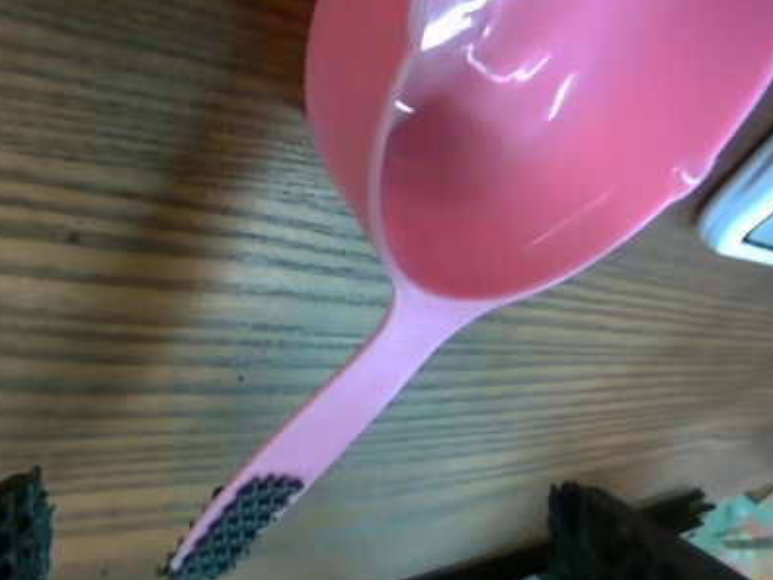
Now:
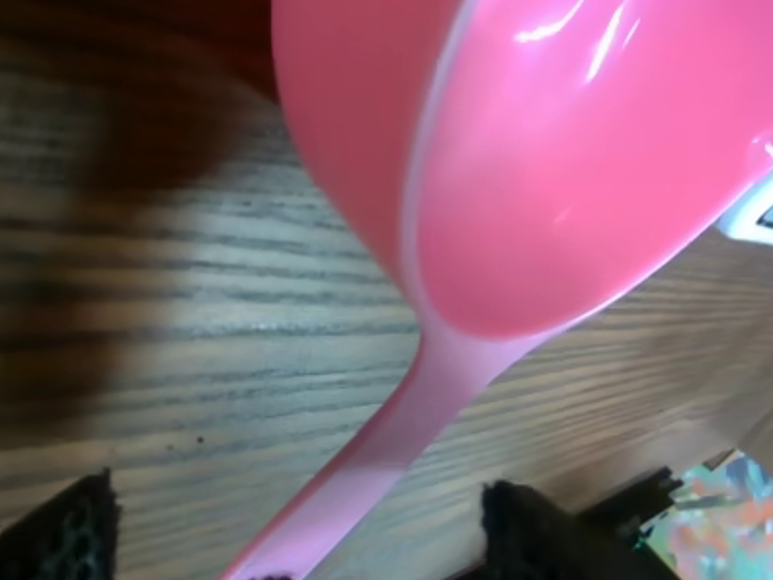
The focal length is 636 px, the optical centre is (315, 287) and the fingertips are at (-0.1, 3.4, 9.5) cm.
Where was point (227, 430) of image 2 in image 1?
[262, 373]
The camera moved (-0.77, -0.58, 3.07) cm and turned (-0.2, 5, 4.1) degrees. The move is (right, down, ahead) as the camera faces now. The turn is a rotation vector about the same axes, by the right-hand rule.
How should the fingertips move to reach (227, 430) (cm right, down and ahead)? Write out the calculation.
In image 1: (262, 373)
Lens distortion: small
Corrected for the turn = (262, 373) rotated by (0.2, -5, -4.1) degrees = (212, 377)
Parallax in y = 377 - 430 = -53 px
Pixels from centre = 377 - 287 = 90 px
Depth = (focal length · move down - pixels from centre · move ahead) / parallax = (636 · (-0.58) - 90 · 3.07) / (-53) = (-368.88 - 276.3) / (-53) = -645.18 / (-53) = 12.2 cm
Right of the camera = (x - centre x) · depth / focal length = (227 - 315) · 12.2 / 636 = -1.7 cm
Down from the camera = (y - centre y) · depth / focal length = (430 - 287) · 12.2 / 636 = 2.7 cm
From the fingertips = (right, down, depth) - fingertips = (-1.7, 2.7, 12.2) - (-0.1, 3.4, 9.5) = (-1.6, -0.7, 2.7) cm
Would closing now pinch that exact spot? no
